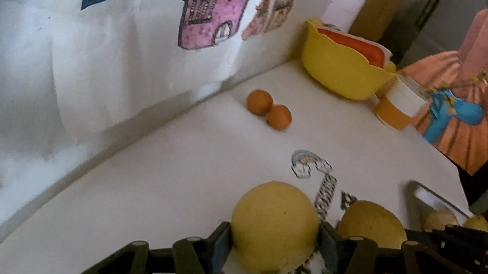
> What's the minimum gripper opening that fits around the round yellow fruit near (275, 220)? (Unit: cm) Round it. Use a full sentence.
From the image, the width of the round yellow fruit near (275, 220) is estimated at 5 centimeters.
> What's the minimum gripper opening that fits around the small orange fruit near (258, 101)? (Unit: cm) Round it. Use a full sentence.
From the image, the width of the small orange fruit near (258, 101) is estimated at 3 centimeters.
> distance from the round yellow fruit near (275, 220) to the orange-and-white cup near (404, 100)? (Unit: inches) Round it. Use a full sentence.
Measured point to point, the round yellow fruit near (275, 220) and the orange-and-white cup near (404, 100) are 17 inches apart.
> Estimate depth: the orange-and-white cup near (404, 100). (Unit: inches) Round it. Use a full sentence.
The range from the camera to the orange-and-white cup near (404, 100) is 17 inches.
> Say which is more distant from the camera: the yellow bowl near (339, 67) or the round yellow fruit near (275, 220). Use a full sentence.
Checking the yellow bowl near (339, 67) against the round yellow fruit near (275, 220), the farther from the camera turns out to be the yellow bowl.
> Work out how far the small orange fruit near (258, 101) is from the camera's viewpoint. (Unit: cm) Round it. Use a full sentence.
Along the camera's viewing axis, the small orange fruit near (258, 101) is 29 centimeters out.
